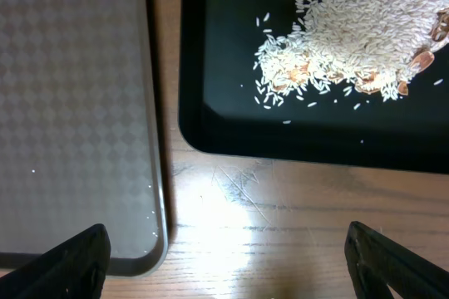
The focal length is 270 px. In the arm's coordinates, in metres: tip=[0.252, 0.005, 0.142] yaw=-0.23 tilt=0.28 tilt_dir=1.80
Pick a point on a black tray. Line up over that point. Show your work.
Black tray: pixel (422, 132)
Spot straight below the gripper: (244, 156)
Offset right in the picture ~ 0.146 m
Offset up in the picture ~ 0.025 m
Picture right, in the arm's axes = (cos(yaw), sin(yaw)) = (cos(-0.23), sin(-0.23)) = (0.974, -0.228)
Picture up, in the arm's axes = (-sin(yaw), cos(yaw)) = (0.228, 0.974)
Move = offset right * picture right + offset up * picture up = 0.146 * (0.974, -0.228) + 0.025 * (0.228, 0.974) = (0.148, -0.009) m
Target = tip + move = (0.252, 0.005) + (0.148, -0.009) = (0.400, -0.004) m
Distance to move = sqrt(0.148**2 + (-0.009)**2) = 0.148 m
Already lined up (within 0.02 m)? 0.148 >= 0.02, so no
